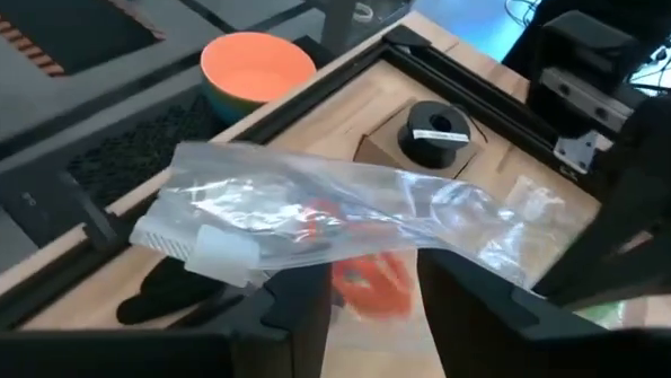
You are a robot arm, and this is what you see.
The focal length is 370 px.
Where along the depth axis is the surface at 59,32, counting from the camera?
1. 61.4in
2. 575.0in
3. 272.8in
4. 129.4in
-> 1
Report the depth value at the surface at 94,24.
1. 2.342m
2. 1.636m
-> 2
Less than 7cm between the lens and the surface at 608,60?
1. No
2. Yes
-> 1
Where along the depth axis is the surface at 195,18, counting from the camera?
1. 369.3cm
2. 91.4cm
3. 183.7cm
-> 3
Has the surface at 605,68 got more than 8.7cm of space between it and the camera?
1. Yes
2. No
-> 1
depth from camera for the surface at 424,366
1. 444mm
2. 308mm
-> 2
